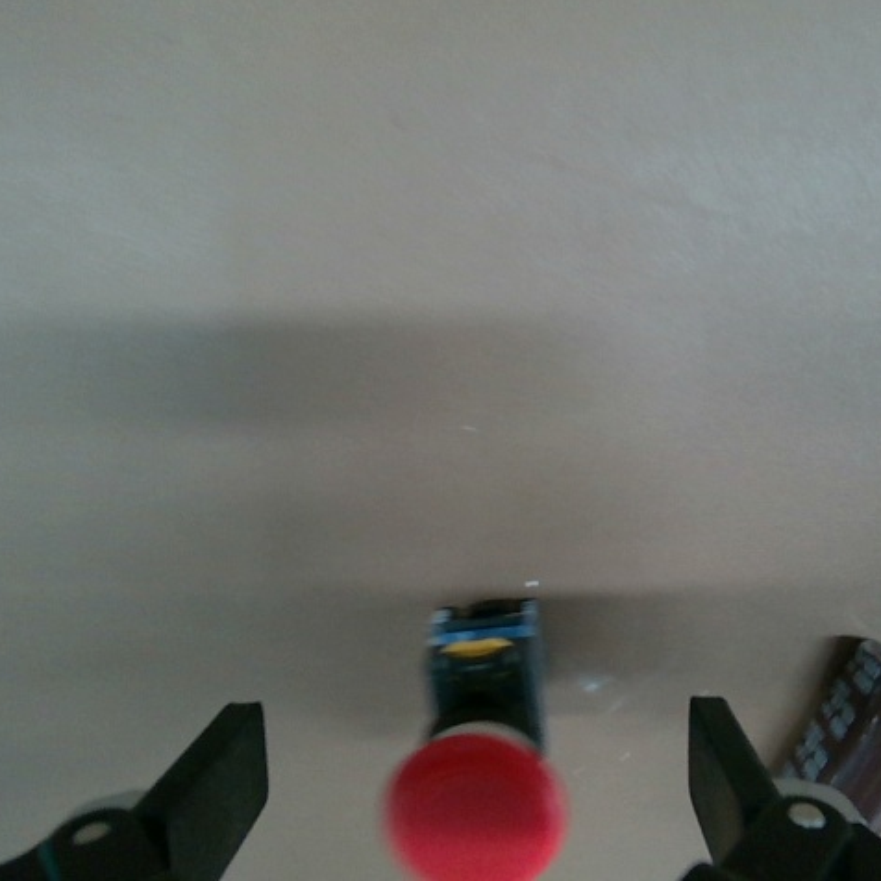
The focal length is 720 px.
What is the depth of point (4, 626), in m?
0.220
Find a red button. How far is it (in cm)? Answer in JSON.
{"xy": [476, 802], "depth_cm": 14.7}
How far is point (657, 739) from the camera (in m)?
0.228
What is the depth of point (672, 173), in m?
0.192
